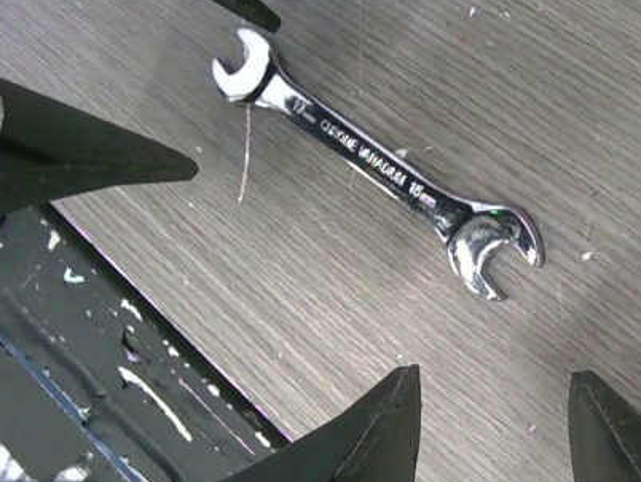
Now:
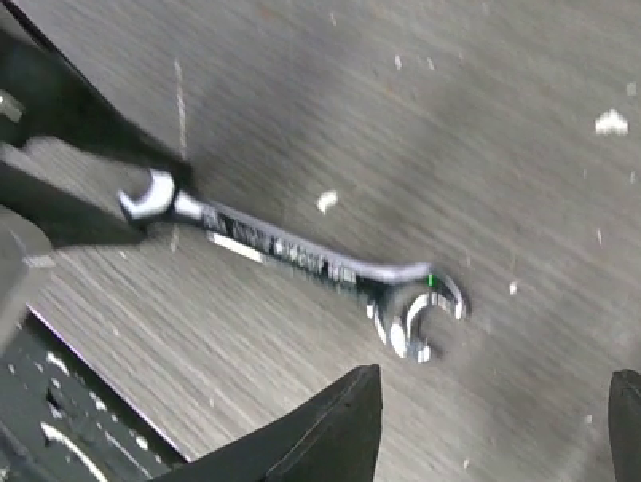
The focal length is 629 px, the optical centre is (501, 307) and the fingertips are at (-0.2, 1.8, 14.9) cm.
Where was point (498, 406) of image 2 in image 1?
[565, 373]
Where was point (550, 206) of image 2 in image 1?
[629, 172]
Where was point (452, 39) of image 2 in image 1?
out of view
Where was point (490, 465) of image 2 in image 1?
[556, 431]
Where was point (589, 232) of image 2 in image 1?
out of view
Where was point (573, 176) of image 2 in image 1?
out of view
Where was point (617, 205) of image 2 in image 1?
out of view
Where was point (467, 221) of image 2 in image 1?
[541, 183]
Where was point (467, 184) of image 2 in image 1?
[542, 145]
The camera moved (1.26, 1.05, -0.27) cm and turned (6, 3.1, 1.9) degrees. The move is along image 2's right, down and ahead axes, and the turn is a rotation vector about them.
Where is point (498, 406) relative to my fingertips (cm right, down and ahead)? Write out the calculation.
Same point in image 1: (565, 373)
Lens distortion: small
Corrected for the turn = (565, 373) rotated by (-6, -3.1, -1.9) degrees = (535, 439)
Shift in x = 535 - 498 = 37 px
Pixels from centre = 535 - 501 = 34 px
Depth = (focal length * move right - pixels from centre * move ahead) / shift = (629 * 1.26 - 34 * (-0.27)) / 37 = (792.54 - (-9.18)) / 37 = 801.72 / 37 = 21.7 cm
Right of the camera = (x - centre x) * depth / focal length = (498 - 501) * 21.7 / 629 = -0.1 cm
Down from the camera = (y - centre y) * depth / focal length = (406 - 307) * 21.7 / 629 = 3.4 cm
Offset = (right, down, depth) - fingertips = (-0.1, 3.4, 21.7) - (-0.2, 1.8, 14.9) = (0.1, 1.6, 6.8) cm
Between the fingers? no
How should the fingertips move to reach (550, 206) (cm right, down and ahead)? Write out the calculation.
Same point in image 1: (629, 172)
Lens distortion: small
Corrected for the turn = (629, 172) rotated by (-6, -3.1, -1.9) degrees = (589, 237)
Shift in x = 589 - 550 = 39 px
Pixels from centre = 589 - 501 = 88 px
Depth = (focal length * move right - pixels from centre * move ahead) / shift = (629 * 1.26 - 88 * (-0.27)) / 39 = (792.54 - (-23.76)) / 39 = 816.3 / 39 = 20.9 cm
Right of the camera = (x - centre x) * depth / focal length = (550 - 501) * 20.9 / 629 = 1.6 cm
Down from the camera = (y - centre y) * depth / focal length = (206 - 307) * 20.9 / 629 = -3.4 cm
Offset = (right, down, depth) - fingertips = (1.6, -3.4, 20.9) - (-0.2, 1.8, 14.9) = (1.8, -5.2, 6.0) cm
Between the fingers? no
